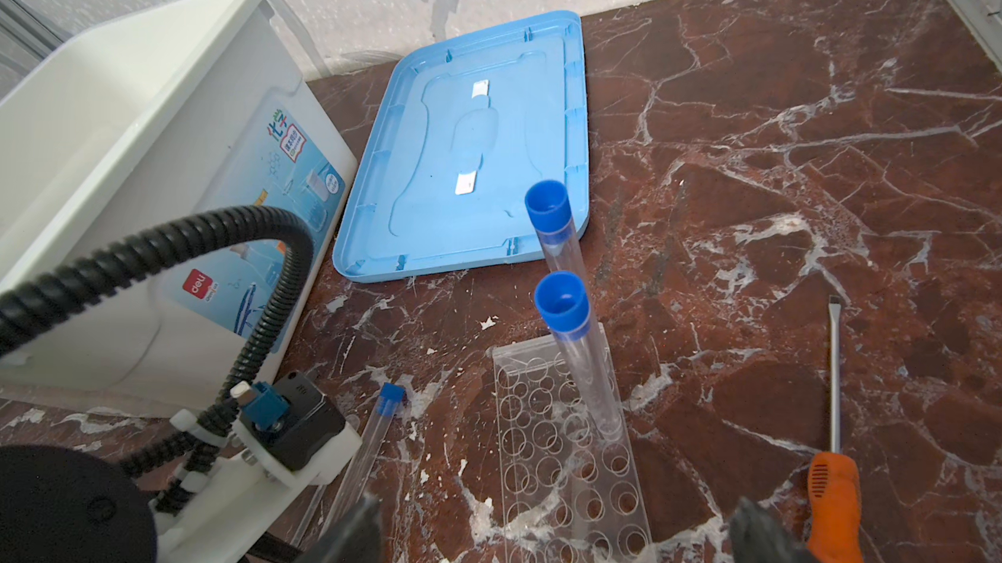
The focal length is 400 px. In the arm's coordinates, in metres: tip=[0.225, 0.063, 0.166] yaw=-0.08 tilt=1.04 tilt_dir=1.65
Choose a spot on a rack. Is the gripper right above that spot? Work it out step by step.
Rack: pixel (569, 545)
Going straight down, the gripper lands at: (619, 538)
Offset right in the image ≈ -0.029 m
Offset up in the image ≈ -0.002 m
Image right, in the arm's axes = (cos(yaw), sin(yaw)) = (cos(-0.08), sin(-0.08)) = (0.997, -0.080)
Image up, in the arm's axes = (-sin(yaw), cos(yaw)) = (0.080, 0.997)
Move = offset right · image right + offset up · image up = -0.029 · (0.997, -0.080) + (-0.002) · (0.080, 0.997) = (-0.029, 0.000) m
Goal = tip + move = (0.225, 0.063) + (-0.029, 0.000) = (0.196, 0.063) m
Distance to move = √((-0.029)² + 0.000²) = 0.029 m
Lined up (within 0.02 m)? 0.029 ≥ 0.02, so no
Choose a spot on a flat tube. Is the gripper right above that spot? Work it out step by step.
Flat tube: pixel (380, 416)
Going straight down, the gripper lands at: (619, 538)
Offset right in the image ≈ -0.172 m
Offset up in the image ≈ 0.077 m
Image right, in the arm's axes = (cos(yaw), sin(yaw)) = (cos(-0.08), sin(-0.08)) = (0.997, -0.080)
Image up, in the arm's axes = (-sin(yaw), cos(yaw)) = (0.080, 0.997)
Move = offset right · image right + offset up · image up = -0.172 · (0.997, -0.080) + 0.077 · (0.080, 0.997) = (-0.165, 0.091) m
Goal = tip + move = (0.225, 0.063) + (-0.165, 0.091) = (0.060, 0.154) m
Distance to move = √((-0.165)² + 0.091²) = 0.188 m
Lined up (within 0.02 m)? 0.188 ≥ 0.02, so no
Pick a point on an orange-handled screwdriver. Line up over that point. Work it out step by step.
Orange-handled screwdriver: pixel (831, 471)
Going straight down, the gripper lands at: (619, 538)
Offset right in the image ≈ 0.111 m
Offset up in the image ≈ 0.026 m
Image right, in the arm's axes = (cos(yaw), sin(yaw)) = (cos(-0.08), sin(-0.08)) = (0.997, -0.080)
Image up, in the arm's axes = (-sin(yaw), cos(yaw)) = (0.080, 0.997)
Move = offset right · image right + offset up · image up = 0.111 · (0.997, -0.080) + 0.026 · (0.080, 0.997) = (0.113, 0.017) m
Goal = tip + move = (0.225, 0.063) + (0.113, 0.017) = (0.338, 0.080) m
Distance to move = √(0.113² + 0.017²) = 0.114 m
Lined up before the move (within 0.02 m)? 0.114 ≥ 0.02, so no
